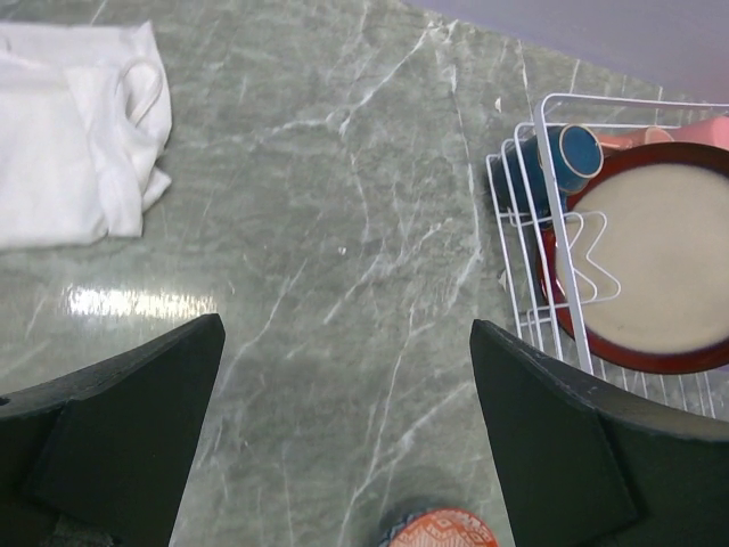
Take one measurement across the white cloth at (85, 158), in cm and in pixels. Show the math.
Real size ≈ 17.0 cm
Edges: (85, 27), (85, 243)
Size in pixels = 243 - 27 = 216 px
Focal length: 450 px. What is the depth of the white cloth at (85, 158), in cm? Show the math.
Distance = focal length · real size / size in pixels = 450 · 17.0 / 216 = 35.4 cm
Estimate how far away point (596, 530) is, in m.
0.073
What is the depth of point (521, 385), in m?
0.103
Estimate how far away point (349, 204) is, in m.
0.412
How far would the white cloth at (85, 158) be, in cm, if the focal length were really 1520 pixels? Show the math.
Distance = focal length · real size / size in pixels = 1520 · 17.0 / 216 = 119.6 cm
